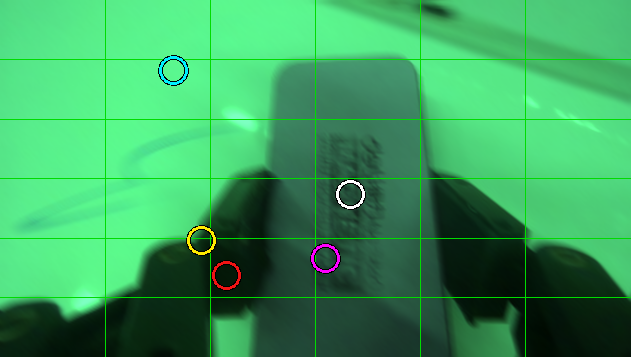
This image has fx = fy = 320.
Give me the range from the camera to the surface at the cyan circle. 15.6 centimeters
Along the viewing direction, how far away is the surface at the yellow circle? 6.8 centimeters
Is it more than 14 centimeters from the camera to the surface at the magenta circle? No
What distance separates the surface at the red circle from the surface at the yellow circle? 0.9 centimeters
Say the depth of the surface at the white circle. 8.4 centimeters
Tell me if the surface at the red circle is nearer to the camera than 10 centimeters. Yes
